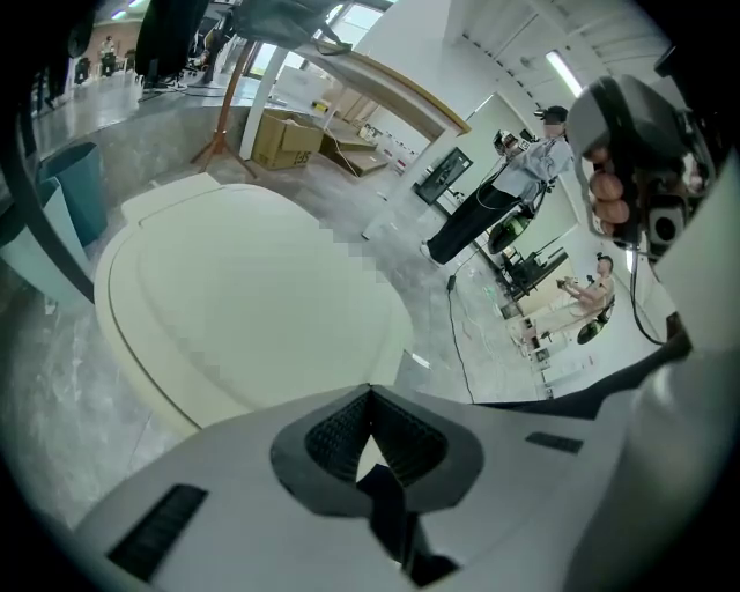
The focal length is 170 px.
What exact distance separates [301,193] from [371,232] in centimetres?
48.4

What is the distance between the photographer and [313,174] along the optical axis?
3.624ft

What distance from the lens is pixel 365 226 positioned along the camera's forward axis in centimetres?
110.4

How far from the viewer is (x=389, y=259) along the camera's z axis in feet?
3.441

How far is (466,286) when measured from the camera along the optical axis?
1697 mm

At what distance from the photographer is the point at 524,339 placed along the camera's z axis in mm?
2198

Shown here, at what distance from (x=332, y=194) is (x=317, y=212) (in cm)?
30.6

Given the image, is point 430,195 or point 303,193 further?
point 430,195

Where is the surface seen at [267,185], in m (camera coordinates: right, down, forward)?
(-0.549, -0.611, 0.774)

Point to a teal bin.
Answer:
(69, 191)

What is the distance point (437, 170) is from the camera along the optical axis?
2.369 metres

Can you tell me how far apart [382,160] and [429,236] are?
1664 mm

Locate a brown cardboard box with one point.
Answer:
(280, 138)

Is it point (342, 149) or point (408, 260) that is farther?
point (342, 149)

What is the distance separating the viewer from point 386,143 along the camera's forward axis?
8.152ft

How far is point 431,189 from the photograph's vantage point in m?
2.606

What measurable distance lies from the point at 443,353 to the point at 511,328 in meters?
1.973

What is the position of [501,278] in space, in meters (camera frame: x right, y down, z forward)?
(2.930, -0.433, 3.301)

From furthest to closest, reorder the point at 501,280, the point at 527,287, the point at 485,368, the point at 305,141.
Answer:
the point at 501,280
the point at 527,287
the point at 485,368
the point at 305,141
